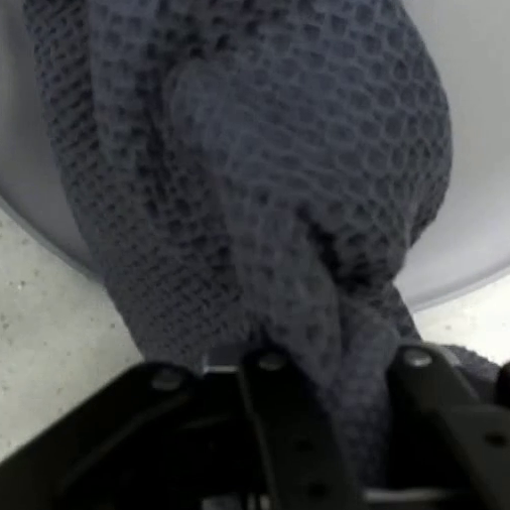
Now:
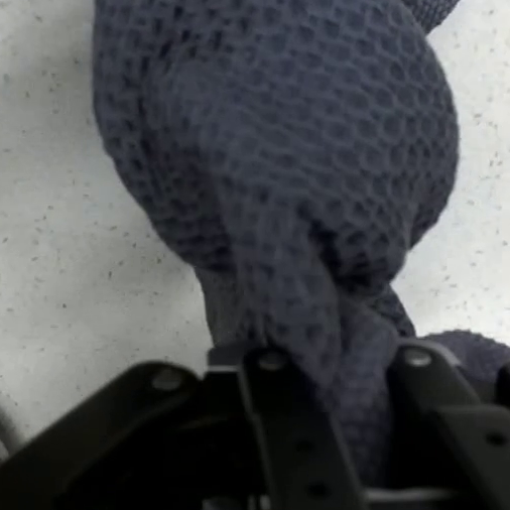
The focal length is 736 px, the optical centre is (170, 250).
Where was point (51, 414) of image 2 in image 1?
out of view
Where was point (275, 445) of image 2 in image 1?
on the gripper
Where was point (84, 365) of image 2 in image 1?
out of view
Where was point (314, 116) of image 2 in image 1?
moved
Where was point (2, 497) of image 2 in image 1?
on the gripper
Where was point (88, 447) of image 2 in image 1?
on the gripper
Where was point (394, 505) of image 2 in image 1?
on the gripper
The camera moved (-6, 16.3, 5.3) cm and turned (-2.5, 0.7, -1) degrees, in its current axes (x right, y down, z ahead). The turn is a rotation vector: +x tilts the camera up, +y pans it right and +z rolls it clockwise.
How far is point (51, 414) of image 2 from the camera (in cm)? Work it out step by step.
In image 1: out of view, so can't triangulate
Depth by eye ≈ 37.4 cm
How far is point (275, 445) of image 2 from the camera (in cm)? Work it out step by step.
In image 1: it moves with the camera, so can't triangulate
Depth by eye ≈ 9.7 cm
